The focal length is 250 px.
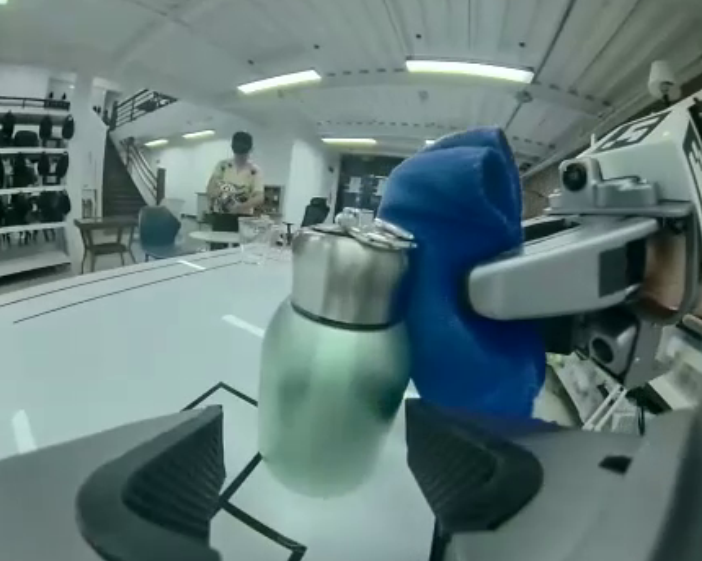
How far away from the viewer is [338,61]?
8.087ft

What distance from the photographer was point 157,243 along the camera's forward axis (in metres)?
1.821

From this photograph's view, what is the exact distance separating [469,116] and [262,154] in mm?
3924

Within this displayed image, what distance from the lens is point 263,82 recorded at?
236.0cm

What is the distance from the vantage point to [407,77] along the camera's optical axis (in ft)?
8.484

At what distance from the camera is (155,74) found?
2.255 meters

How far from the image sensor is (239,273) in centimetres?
45.3

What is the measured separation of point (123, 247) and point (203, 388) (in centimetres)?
308.7

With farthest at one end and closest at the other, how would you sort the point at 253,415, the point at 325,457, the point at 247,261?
the point at 247,261, the point at 253,415, the point at 325,457

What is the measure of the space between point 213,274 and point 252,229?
0.127m

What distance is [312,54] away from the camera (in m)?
2.333

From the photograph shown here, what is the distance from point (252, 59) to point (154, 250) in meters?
2.740

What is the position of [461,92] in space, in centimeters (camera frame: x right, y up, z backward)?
(158.4, 255.0, -280.8)

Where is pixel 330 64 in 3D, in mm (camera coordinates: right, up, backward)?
(-170, 2768, -2541)

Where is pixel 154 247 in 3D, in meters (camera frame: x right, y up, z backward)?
(-1.762, 0.308, -1.789)

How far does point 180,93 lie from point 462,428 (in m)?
4.895

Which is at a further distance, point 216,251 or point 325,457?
point 216,251

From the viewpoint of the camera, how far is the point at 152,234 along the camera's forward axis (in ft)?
5.780

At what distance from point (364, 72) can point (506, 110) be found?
7.016ft

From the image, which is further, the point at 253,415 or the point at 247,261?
the point at 247,261

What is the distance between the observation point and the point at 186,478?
6.1 cm

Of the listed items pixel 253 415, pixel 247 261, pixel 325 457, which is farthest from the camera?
pixel 247 261
